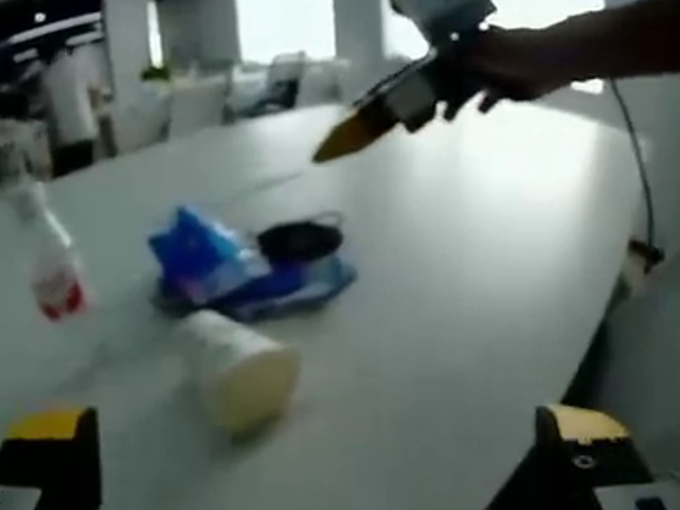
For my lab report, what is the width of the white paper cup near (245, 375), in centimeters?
8.5 cm, roughly.
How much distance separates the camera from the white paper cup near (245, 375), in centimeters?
Roughly 22.8 cm from the viewpoint.
